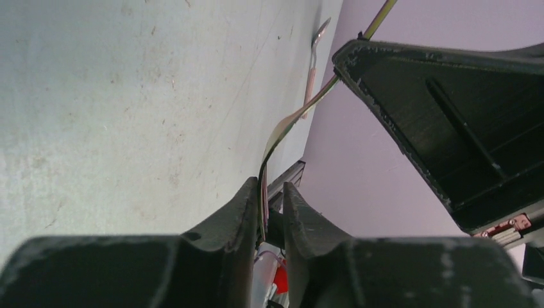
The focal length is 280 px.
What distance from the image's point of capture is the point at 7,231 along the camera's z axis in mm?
128

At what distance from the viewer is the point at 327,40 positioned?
24.66 inches

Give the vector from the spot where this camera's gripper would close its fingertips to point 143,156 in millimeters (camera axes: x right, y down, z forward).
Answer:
(-91, -17, 46)

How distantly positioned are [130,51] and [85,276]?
0.160 meters

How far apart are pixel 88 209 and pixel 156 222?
73 millimetres

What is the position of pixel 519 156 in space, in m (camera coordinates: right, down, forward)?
(0.097, 0.001, 0.107)

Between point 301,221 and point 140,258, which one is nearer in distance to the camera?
point 140,258

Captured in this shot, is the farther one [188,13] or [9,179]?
[188,13]

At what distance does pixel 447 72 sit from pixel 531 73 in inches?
1.02

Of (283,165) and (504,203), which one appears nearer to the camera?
(504,203)

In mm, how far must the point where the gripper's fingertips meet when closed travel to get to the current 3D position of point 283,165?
438

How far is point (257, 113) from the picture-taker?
0.368 meters

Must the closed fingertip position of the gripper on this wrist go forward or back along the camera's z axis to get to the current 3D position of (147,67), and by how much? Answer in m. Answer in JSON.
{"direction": "forward", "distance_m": 0.025}

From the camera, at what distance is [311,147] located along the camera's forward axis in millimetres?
801

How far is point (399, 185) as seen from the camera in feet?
2.428

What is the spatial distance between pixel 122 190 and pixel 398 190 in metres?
0.715

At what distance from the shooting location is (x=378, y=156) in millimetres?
741

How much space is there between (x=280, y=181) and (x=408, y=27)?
474 millimetres

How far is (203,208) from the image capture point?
12.03 inches

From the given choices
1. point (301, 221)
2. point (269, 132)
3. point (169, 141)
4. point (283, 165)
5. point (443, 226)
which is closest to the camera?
point (301, 221)

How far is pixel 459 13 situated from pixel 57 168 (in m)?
0.775

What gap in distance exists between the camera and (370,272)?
31mm

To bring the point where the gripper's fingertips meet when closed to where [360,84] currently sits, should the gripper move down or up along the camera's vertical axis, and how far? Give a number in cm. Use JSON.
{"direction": "up", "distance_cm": 4.6}

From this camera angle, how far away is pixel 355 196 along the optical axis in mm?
789

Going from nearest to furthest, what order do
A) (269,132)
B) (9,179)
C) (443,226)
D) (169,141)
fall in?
(9,179), (169,141), (269,132), (443,226)

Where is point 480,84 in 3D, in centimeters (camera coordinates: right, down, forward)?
(7.9, -2.7, 10.4)

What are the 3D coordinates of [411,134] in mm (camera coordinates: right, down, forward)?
(58, -9, 116)
